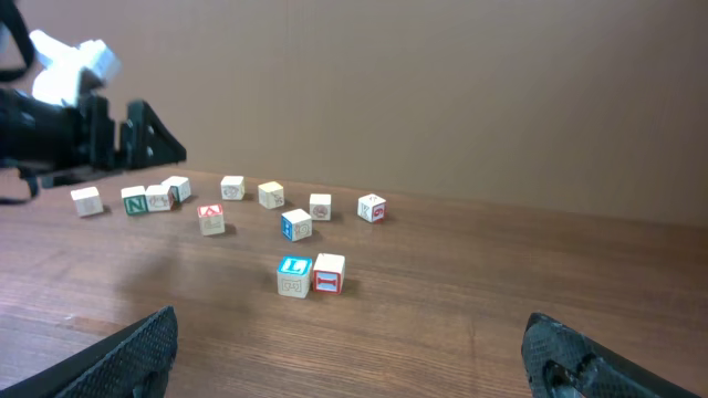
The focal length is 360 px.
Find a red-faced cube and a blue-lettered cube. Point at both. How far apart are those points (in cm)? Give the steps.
Red-faced cube: pixel (210, 211), depth ~ 47.9 cm
Blue-lettered cube: pixel (295, 221), depth ~ 46.6 cm
Difference across the image ~ 11.7 cm
Depth difference = 47.9 - 46.6 = 1.3 cm
Total distance = sqrt(difference across the image**2 + depth difference**2) = sqrt(11.7**2 + 1.3**2) = 11.8 cm
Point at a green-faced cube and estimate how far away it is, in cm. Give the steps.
Pixel: (131, 194)
Edge pixels: (132, 187), (136, 214)
Size in pixels = sqrt((136 - 132)**2 + (214 - 187)**2) = 27 px
Real size ~ 4.0 cm
Distance = focal length * real size / size in pixels = 360 * 4.0 / 27 = 53.3 cm
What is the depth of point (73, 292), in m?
0.367
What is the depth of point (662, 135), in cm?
52.3
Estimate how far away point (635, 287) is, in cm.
42.2
